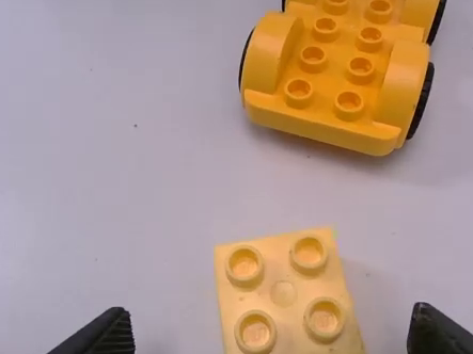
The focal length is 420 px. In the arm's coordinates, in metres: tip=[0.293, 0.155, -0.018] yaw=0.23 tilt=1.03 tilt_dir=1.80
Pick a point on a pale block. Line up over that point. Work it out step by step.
Pale block: at (285, 292)
Where the gripper would land: (269, 328)
Gap right in the picture: about 0.004 m
Gap up in the picture: about 0.008 m
Picture right, in the arm's axes = (cos(yaw), sin(yaw)) = (cos(0.23), sin(0.23)) = (0.974, 0.228)
Picture up, in the arm's axes = (-sin(yaw), cos(yaw)) = (-0.228, 0.974)
Move = gap right * picture right + gap up * picture up = 0.004 * (0.974, 0.228) + 0.008 * (-0.228, 0.974) = (0.002, 0.009) m
New position = tip + move = (0.293, 0.155) + (0.002, 0.009) = (0.295, 0.164) m
Length of the move = sqrt(0.002^2 + 0.009^2) = 0.009 m
Lined up already (within 0.02 m)? 0.009 < 0.02, so yes
